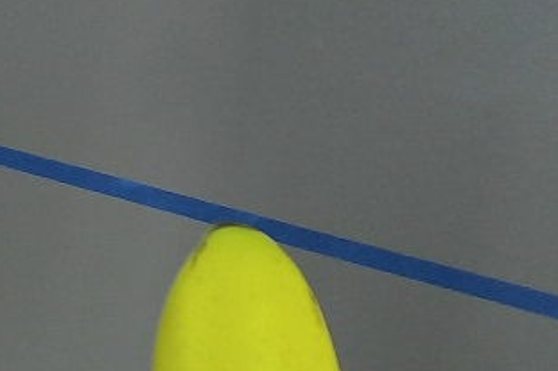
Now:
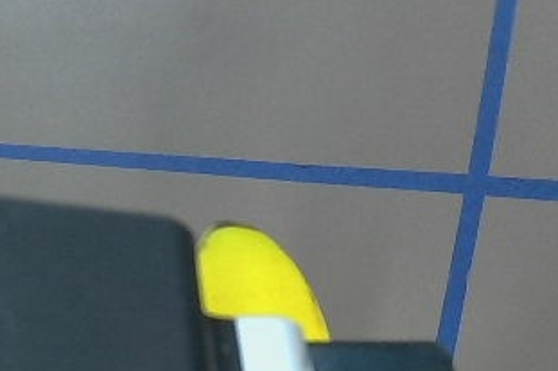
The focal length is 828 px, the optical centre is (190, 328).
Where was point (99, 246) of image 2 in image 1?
moved
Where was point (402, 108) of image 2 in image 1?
out of view
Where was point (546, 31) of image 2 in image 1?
[6, 1]
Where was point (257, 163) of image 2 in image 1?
out of view
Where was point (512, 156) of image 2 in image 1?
out of view
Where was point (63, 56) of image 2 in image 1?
out of view
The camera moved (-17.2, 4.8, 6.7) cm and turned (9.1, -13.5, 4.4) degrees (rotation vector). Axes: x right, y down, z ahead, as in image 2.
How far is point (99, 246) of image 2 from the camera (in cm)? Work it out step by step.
In image 1: it moved, so can't triangulate
Depth: about 9.3 cm
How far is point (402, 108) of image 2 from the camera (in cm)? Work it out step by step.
In image 1: out of view, so can't triangulate
Depth: about 43.4 cm
